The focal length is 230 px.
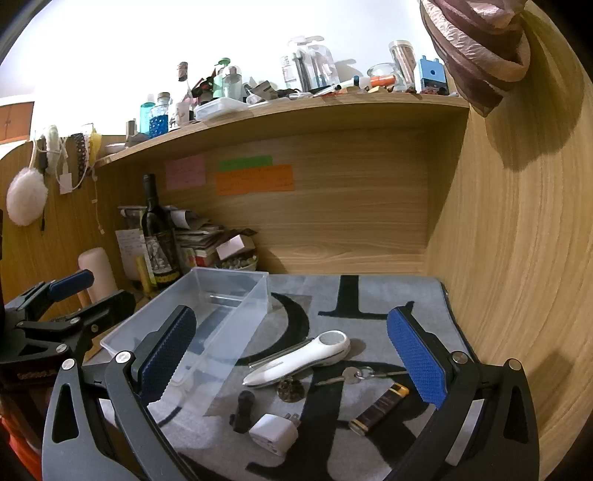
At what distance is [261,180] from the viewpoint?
534mm

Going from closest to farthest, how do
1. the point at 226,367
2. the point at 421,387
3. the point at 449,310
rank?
the point at 421,387
the point at 226,367
the point at 449,310

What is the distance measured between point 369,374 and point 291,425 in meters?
0.128

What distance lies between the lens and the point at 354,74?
1.365 feet

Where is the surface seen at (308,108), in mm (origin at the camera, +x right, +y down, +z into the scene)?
(25, -187, 271)

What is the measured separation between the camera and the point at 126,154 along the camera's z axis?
35.7cm

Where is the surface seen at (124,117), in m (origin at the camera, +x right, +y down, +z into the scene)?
(-0.611, -0.473, 0.577)

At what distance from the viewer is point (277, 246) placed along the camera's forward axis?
0.579m

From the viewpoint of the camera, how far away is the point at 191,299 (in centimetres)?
41.1

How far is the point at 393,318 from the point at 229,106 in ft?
1.051

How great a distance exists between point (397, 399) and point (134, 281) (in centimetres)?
66.8

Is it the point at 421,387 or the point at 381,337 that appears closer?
the point at 421,387

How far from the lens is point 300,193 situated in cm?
52.4

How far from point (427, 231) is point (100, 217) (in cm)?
80.5

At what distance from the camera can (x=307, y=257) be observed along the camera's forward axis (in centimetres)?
57.0

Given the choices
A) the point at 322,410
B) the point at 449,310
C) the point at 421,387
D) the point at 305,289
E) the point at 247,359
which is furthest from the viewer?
the point at 305,289

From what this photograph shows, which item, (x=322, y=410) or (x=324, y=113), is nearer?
(x=322, y=410)

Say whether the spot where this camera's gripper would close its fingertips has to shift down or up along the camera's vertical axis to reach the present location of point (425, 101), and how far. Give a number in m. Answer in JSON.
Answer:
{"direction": "up", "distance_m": 0.230}

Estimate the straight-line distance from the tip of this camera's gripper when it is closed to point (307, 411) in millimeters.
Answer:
167

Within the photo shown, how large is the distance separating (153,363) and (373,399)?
0.800 ft

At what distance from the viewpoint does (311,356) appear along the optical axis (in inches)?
10.35

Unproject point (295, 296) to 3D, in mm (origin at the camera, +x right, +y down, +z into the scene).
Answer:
(11, 101, 449)

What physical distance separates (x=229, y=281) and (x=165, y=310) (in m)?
0.134

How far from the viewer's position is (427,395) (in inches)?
2.40

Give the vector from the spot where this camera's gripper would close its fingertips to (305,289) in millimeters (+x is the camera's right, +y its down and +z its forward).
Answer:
(31, 55, 342)

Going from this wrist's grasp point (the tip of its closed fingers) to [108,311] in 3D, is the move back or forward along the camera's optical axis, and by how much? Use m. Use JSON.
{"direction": "back", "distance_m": 0.030}

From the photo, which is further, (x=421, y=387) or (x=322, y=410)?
(x=322, y=410)
